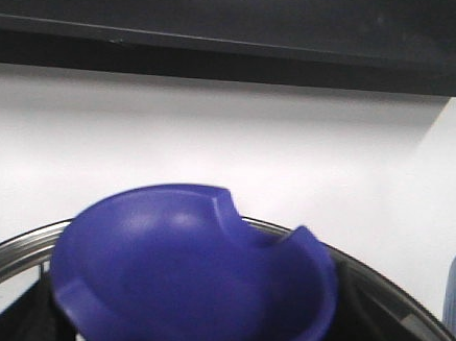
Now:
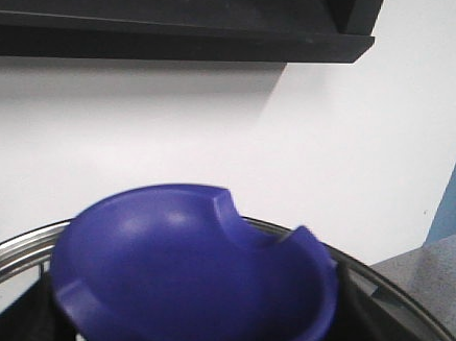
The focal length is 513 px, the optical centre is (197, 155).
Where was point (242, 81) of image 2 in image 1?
[400, 114]
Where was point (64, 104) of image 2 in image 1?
[225, 123]
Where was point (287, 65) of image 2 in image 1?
[451, 99]
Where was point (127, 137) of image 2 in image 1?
[278, 160]
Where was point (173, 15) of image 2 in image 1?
[349, 43]
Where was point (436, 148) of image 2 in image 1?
out of view
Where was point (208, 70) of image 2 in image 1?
[366, 99]
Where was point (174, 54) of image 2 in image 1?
[344, 83]
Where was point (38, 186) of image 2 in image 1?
hidden
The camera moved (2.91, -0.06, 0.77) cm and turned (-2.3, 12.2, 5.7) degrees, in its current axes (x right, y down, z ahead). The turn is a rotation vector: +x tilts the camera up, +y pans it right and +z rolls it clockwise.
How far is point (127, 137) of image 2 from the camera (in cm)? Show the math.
Same point in image 1: (278, 160)
Lens distortion: small
With the camera's turn undone = (278, 160) rotated by (2.3, -12.2, -5.7) degrees = (167, 137)
Shift in x = 167 - 127 = 40 px
Pixels from centre = 167 - 197 = -30 px
Depth = (focal length * move right - pixels from centre * move ahead) / shift = (513 * 2.91 - (-30) * 0.77) / 40 = (1492.83 - (-23.1)) / 40 = 1515.93 / 40 = 37.9 cm
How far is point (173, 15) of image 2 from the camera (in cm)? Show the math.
Same point in image 1: (349, 43)
Lens distortion: small
With the camera's turn undone = (349, 43) rotated by (2.3, -12.2, -5.7) degrees = (224, 17)
Shift in x = 224 - 173 = 51 px
Pixels from centre = 224 - 197 = 27 px
Depth = (focal length * move right - pixels from centre * move ahead) / shift = (513 * 2.91 - 27 * 0.77) / 51 = (1492.83 - 20.79) / 51 = 1472.04 / 51 = 28.9 cm
